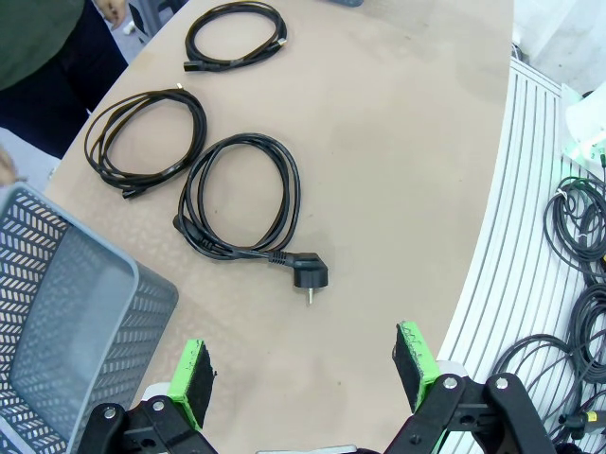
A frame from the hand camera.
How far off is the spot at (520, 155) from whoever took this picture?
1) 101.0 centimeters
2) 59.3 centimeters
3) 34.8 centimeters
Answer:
2)
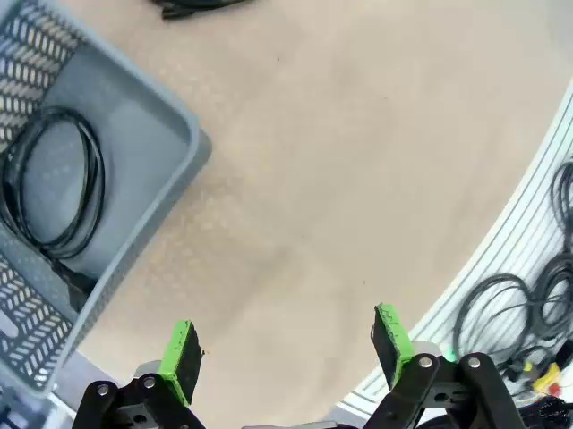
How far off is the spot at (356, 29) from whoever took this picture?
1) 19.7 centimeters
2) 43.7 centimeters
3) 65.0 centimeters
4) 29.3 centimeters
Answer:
4)
